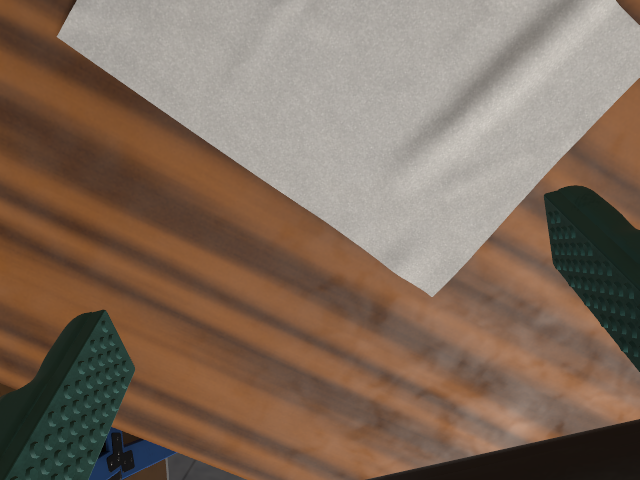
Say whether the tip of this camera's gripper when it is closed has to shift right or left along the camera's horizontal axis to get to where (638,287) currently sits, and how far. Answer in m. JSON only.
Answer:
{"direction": "right", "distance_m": 0.052}

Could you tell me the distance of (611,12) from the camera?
0.43m

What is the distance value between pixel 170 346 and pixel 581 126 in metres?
0.39

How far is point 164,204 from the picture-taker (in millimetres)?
487

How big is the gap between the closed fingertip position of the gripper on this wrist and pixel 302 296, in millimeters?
374

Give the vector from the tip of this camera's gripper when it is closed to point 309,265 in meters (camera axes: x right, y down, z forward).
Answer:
(-0.011, 0.010, 0.360)

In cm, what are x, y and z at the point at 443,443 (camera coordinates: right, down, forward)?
(12.2, 20.1, 59.7)

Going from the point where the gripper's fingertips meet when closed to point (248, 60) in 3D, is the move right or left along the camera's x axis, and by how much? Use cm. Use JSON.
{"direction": "left", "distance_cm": 5.4}

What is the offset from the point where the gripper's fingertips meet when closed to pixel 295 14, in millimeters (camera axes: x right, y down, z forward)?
(-19, -171, 274)

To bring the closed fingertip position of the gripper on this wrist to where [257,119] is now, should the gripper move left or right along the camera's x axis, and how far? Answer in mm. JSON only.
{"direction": "left", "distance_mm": 49}

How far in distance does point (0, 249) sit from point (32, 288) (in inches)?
1.64

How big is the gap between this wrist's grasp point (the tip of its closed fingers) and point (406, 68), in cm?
32.8

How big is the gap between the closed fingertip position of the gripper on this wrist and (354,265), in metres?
0.36

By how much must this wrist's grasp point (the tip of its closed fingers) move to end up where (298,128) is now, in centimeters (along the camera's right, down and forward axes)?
(-1.8, -9.7, 30.9)

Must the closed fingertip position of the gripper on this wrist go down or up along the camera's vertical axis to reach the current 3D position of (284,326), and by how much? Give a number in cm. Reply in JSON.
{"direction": "down", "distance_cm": 6.5}

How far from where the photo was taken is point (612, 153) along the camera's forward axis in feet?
1.56

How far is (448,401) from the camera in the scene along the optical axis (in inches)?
22.63

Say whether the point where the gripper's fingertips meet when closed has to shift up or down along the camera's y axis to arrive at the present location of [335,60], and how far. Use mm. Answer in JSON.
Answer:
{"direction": "up", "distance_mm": 143}

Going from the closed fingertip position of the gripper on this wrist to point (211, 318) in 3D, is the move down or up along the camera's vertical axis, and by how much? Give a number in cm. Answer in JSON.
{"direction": "down", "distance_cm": 5.8}

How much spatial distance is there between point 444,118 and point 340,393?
0.27 metres
